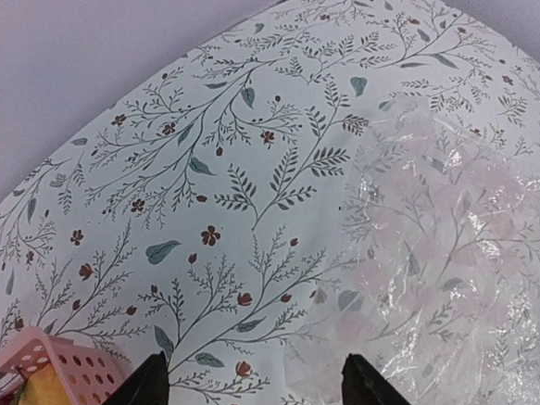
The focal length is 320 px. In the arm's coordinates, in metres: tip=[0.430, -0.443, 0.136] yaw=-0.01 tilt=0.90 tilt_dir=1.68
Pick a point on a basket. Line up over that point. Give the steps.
Basket: pixel (89, 376)
Where the gripper would land: (282, 360)
Offset right in the image ≈ -0.124 m
Offset up in the image ≈ -0.020 m
Image right, in the arm's axes = (cos(yaw), sin(yaw)) = (cos(-0.01), sin(-0.01)) = (1.000, -0.010)
Image up, in the arm's axes = (-sin(yaw), cos(yaw)) = (0.010, 1.000)
Move = offset right · image right + offset up · image up = -0.124 · (1.000, -0.010) + (-0.020) · (0.010, 1.000) = (-0.124, -0.019) m
Target = tip + move = (0.430, -0.443) + (-0.124, -0.019) = (0.306, -0.462) m
Length of the move = √((-0.124)² + (-0.019)²) = 0.125 m
Already lined up (within 0.02 m)? 0.125 ≥ 0.02, so no
